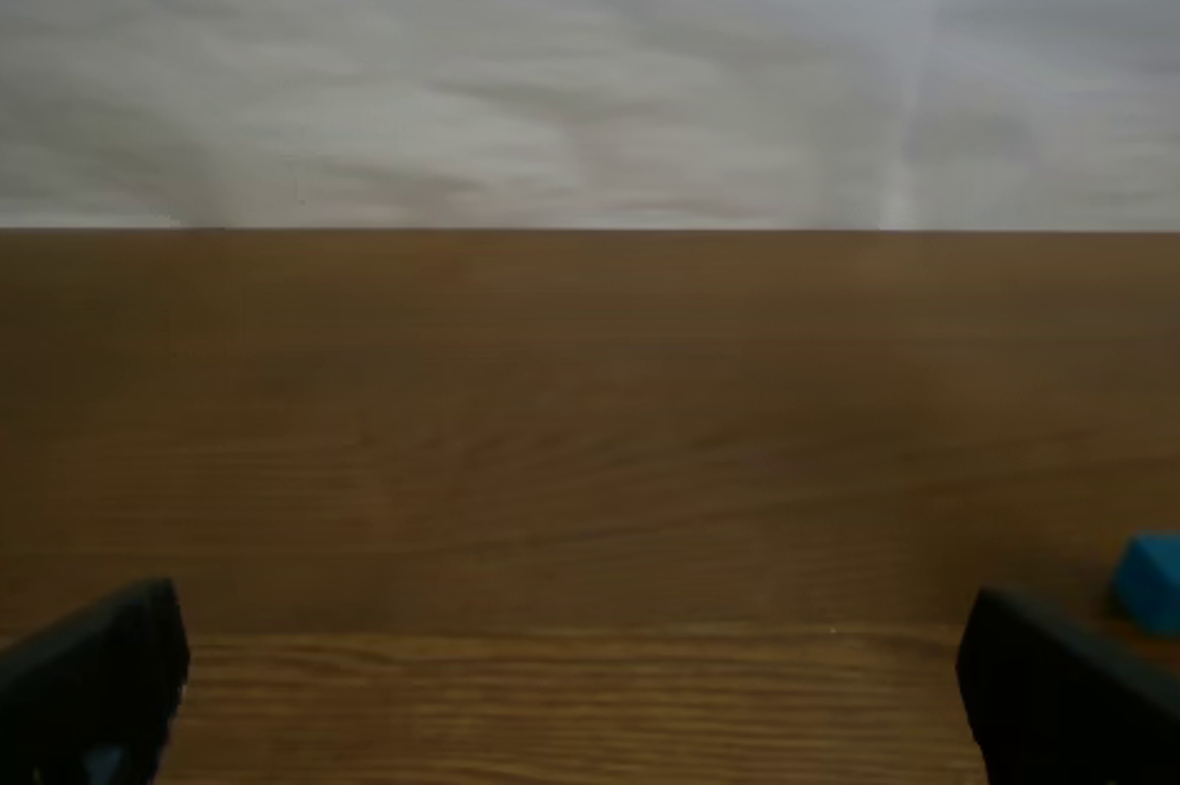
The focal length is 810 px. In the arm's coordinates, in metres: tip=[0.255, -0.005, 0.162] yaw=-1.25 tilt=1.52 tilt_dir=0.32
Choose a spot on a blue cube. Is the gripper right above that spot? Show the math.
Blue cube: at (1173, 581)
Where the gripper would land: below the picture
Gap right in the picture: about 0.219 m
Gap up in the picture: about 0.161 m
Picture right, in the arm's axes = (cos(yaw), sin(yaw)) = (cos(-1.25), sin(-1.25)) = (0.315, -0.949)
Picture up, in the arm's axes = (-sin(yaw), cos(yaw)) = (0.949, 0.315)
Move = gap right * picture right + gap up * picture up = 0.219 * (0.315, -0.949) + 0.161 * (0.949, 0.315) = (0.222, -0.157) m
Target = tip + move = (0.255, -0.005) + (0.222, -0.157) = (0.477, -0.162) m
Distance to move = sqrt(0.222^2 + (-0.157)^2) = 0.272 m
Lined up (within 0.02 m)? 0.272 >= 0.02, so no
